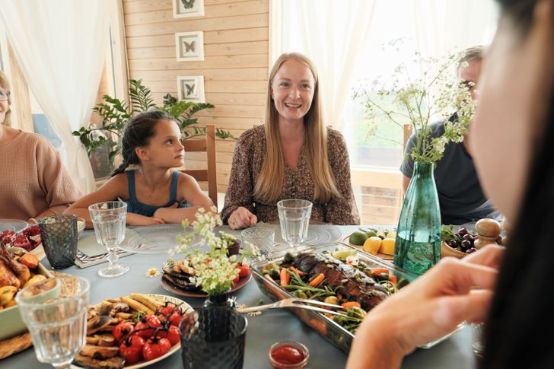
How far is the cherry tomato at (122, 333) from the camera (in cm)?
80.2
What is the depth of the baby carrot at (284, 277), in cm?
102.0
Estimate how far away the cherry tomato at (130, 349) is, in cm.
75.8
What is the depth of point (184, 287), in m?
1.05
